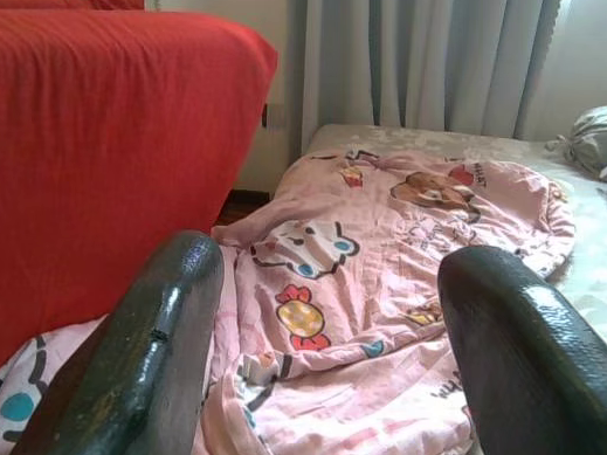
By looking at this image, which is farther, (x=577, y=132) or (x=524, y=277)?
(x=577, y=132)

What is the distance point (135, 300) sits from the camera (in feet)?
0.236

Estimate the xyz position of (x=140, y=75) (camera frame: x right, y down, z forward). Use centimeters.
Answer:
(-14.7, -13.7, 42.1)

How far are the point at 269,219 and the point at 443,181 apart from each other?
1.448 ft

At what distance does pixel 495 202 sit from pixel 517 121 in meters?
0.573

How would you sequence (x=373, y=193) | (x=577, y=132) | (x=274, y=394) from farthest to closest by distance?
1. (x=577, y=132)
2. (x=373, y=193)
3. (x=274, y=394)

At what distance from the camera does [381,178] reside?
112.6 cm

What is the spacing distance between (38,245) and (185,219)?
11.12 inches

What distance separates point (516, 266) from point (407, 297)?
65.9 cm

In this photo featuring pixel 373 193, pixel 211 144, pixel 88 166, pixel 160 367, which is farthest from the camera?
pixel 373 193

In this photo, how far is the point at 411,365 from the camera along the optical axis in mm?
582

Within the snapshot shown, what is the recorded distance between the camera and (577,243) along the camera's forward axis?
0.935 m

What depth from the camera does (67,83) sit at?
0.344 meters

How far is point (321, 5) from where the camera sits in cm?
133.8

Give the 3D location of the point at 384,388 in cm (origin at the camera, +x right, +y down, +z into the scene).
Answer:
(9.4, 18.9, 54.4)

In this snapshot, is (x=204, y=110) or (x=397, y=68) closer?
(x=204, y=110)

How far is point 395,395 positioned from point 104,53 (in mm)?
454

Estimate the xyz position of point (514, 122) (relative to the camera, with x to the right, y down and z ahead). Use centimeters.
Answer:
(65.4, -32.8, 146.9)

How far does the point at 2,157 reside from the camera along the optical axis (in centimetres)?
31.6

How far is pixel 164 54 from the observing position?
444 millimetres

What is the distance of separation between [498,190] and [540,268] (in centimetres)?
30.7

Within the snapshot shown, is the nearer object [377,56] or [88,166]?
[88,166]

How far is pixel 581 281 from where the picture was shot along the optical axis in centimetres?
82.9
